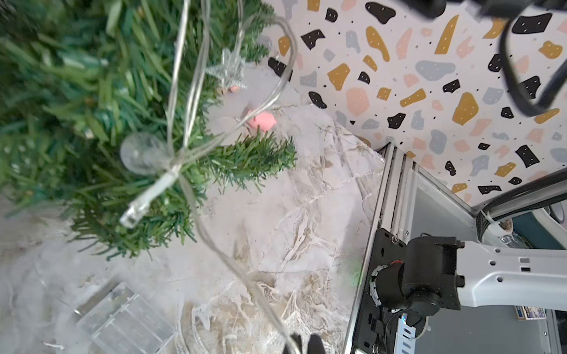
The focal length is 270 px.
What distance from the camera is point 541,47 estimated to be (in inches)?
15.16

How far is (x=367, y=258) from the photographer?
0.45 meters

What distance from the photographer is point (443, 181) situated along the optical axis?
604 mm

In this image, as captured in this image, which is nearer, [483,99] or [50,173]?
[50,173]

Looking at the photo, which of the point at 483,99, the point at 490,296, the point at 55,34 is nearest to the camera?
the point at 55,34

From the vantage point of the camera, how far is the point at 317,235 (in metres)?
0.43

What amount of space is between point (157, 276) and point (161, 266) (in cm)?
1.1

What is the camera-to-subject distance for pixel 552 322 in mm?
591

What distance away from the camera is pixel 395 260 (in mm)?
462

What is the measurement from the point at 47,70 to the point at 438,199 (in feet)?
2.21

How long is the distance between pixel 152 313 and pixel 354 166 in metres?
0.40

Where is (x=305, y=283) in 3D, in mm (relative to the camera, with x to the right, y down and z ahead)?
(33, 148, 387)

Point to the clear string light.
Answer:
(233,265)

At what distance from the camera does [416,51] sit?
0.46 meters

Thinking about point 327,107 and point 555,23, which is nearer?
point 555,23

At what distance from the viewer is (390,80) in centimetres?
51.2

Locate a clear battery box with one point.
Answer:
(123, 328)

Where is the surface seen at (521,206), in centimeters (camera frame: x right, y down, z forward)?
(50.8, 5.8, 52.5)

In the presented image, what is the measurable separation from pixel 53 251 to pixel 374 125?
1.827 ft
